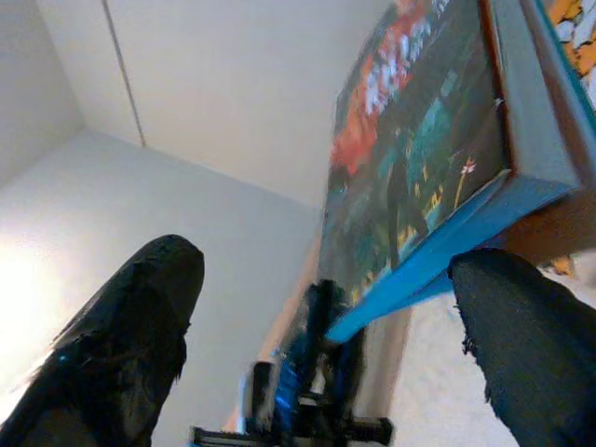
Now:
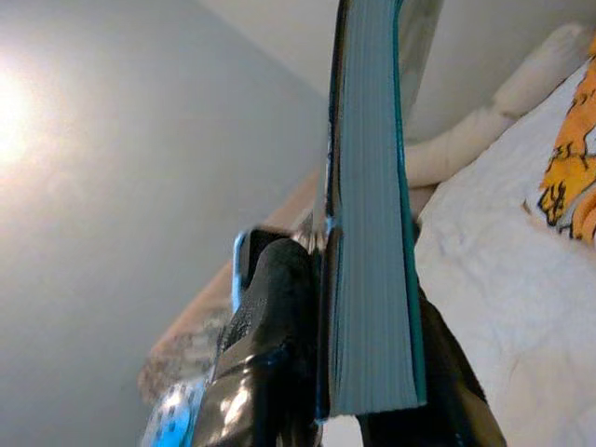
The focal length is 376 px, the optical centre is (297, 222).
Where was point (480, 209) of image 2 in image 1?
hidden
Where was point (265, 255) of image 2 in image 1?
on the gripper
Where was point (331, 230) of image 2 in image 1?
on the gripper
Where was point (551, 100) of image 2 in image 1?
hidden
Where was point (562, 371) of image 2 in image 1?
out of view
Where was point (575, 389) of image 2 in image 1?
out of view
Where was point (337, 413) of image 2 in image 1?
on the gripper
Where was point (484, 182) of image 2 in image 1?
hidden
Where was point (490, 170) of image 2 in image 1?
hidden
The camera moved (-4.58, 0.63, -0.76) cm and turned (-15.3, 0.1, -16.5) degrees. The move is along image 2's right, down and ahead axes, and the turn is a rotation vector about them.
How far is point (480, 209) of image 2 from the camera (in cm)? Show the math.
Same point in image 1: hidden, so can't triangulate
Depth: about 94.3 cm
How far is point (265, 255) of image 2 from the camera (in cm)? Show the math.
Same point in image 1: it moves with the camera, so can't triangulate
Depth: about 8.9 cm
